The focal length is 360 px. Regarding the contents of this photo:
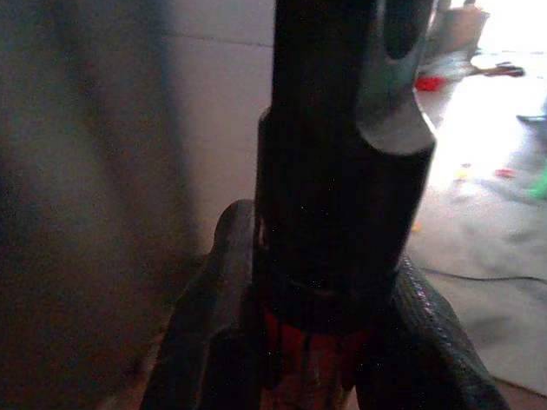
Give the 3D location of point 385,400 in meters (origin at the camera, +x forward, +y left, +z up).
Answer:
(0.061, -0.019, -0.034)

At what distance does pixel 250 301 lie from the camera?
0.205ft

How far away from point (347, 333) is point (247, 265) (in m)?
0.022

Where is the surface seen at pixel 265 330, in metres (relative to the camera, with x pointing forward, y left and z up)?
(0.066, 0.002, -0.024)

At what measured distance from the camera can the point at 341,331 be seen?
0.062m

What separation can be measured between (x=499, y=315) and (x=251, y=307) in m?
1.150

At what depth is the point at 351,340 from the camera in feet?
0.208

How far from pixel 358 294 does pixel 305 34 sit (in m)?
0.041

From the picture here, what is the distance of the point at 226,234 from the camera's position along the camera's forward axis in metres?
0.076

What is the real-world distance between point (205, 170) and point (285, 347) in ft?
2.750

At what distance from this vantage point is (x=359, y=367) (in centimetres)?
6.8

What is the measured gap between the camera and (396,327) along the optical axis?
0.198 ft

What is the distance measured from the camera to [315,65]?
0.164ft

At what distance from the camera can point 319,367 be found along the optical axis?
66mm

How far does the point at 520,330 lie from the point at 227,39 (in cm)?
102.6

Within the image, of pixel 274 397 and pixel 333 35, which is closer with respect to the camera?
pixel 333 35

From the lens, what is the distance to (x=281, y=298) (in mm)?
61

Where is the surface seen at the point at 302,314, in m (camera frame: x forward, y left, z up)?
(0.060, -0.005, -0.019)

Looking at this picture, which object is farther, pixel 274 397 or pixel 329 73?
pixel 274 397
